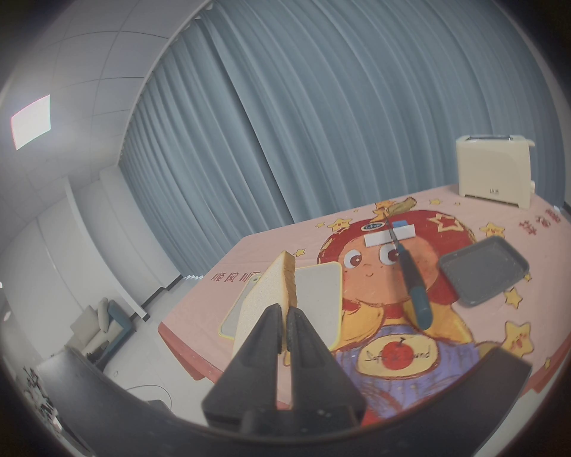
The bread @ (268,296) closer than the dark handle @ (410,275)?
yes

Need the closer of pixel (276,247) and pixel (291,204) to the camera.
pixel (276,247)

Estimate depth: pixel (153,272).
255.1 centimeters

For this image, determine the depth of pixel (199,117).
106.2 centimeters

What's the depth to pixel (344,330)?
19.1 centimeters

What's the range from the camera to pixel (215,181)?
136.5 centimeters

